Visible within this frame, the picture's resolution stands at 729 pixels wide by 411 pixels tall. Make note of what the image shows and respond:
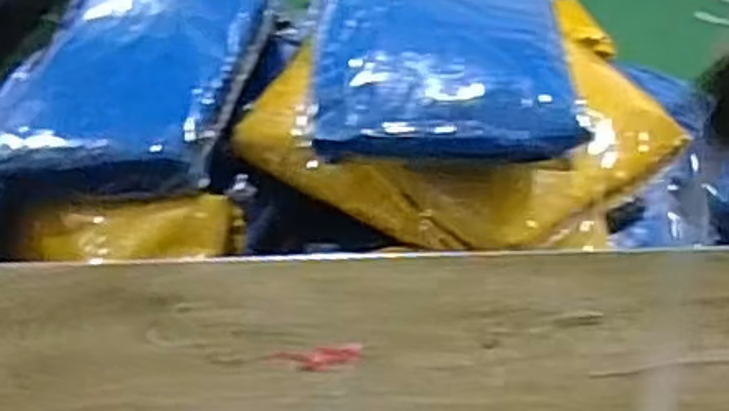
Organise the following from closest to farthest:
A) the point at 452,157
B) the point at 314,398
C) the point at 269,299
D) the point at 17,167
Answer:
the point at 314,398 → the point at 269,299 → the point at 452,157 → the point at 17,167

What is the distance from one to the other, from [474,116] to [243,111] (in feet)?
0.904

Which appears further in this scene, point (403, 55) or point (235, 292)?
point (403, 55)

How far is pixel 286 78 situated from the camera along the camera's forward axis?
102.9 cm

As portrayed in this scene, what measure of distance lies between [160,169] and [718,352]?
1.703 ft

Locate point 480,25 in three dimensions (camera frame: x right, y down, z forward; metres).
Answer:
(0.107, -0.163, 0.861)

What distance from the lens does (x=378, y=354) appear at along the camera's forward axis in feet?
2.136

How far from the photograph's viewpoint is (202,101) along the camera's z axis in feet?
2.991

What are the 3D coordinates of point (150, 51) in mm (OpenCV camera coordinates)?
(-213, -152, 960)

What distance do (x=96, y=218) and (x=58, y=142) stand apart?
8.2 centimetres

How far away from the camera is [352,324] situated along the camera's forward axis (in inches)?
26.55

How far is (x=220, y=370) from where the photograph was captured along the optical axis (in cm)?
63.5

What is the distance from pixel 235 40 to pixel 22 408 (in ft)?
1.617

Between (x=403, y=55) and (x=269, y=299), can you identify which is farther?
(x=403, y=55)

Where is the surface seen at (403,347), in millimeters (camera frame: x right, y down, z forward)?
(28, 101, 659)

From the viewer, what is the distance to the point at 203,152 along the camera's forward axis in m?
0.883

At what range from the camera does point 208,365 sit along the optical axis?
639 millimetres

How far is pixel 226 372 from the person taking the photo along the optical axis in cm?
63.4

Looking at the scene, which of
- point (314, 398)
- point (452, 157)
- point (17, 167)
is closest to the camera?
point (314, 398)

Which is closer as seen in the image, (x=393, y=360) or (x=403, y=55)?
(x=393, y=360)

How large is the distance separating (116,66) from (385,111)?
0.314 meters

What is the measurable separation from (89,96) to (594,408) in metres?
0.593

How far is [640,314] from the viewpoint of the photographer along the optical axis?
704 millimetres
